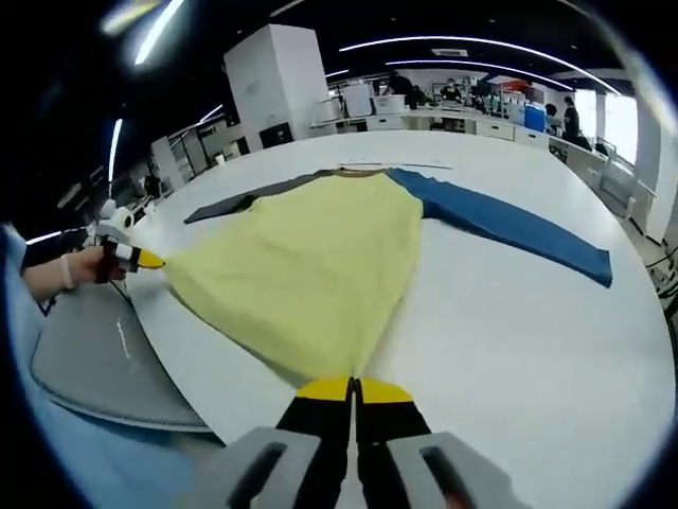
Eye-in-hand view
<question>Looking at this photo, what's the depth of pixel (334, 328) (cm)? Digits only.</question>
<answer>16.7</answer>
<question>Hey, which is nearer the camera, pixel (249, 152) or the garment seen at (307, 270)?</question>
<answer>garment seen at (307, 270)</answer>
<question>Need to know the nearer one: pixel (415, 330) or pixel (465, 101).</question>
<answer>pixel (415, 330)</answer>
